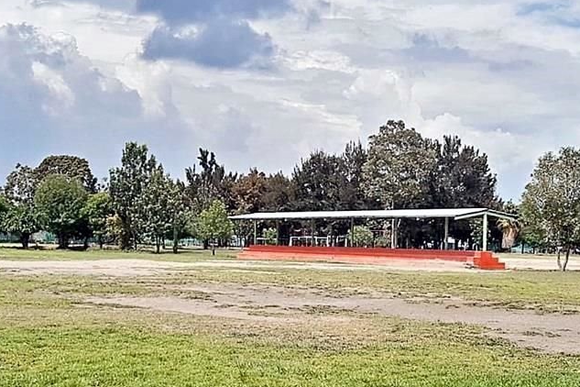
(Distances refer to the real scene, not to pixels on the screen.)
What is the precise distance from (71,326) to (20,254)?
4939cm

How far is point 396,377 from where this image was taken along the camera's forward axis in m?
9.33

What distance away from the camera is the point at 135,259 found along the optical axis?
53.9 metres

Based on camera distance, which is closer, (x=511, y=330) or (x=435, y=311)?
(x=511, y=330)

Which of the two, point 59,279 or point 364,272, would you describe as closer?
point 59,279

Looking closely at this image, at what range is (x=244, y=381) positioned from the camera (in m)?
8.90

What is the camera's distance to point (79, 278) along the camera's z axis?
3023 cm

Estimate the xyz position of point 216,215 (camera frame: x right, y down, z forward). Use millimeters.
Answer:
(-6570, 1945, 76192)

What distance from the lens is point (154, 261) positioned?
167ft

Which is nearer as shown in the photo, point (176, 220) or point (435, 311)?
point (435, 311)

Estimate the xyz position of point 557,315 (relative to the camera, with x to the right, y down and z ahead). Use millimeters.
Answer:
(5875, 2663, 18358)

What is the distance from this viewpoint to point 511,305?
20757 millimetres

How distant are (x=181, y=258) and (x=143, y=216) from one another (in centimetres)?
1869

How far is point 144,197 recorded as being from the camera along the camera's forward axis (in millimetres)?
77378

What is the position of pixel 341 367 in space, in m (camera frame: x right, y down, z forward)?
(0.61, 2.08, 10.07)

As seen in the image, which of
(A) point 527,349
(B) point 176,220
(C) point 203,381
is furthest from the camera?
(B) point 176,220

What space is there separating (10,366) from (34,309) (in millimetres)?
7854

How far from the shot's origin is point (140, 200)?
77.7 meters

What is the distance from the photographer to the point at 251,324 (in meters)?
15.4

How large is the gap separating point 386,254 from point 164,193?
95.7ft

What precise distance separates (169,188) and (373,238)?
63.3ft

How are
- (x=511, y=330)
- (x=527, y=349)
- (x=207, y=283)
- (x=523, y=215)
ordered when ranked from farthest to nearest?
1. (x=523, y=215)
2. (x=207, y=283)
3. (x=511, y=330)
4. (x=527, y=349)

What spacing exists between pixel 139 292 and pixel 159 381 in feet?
49.4
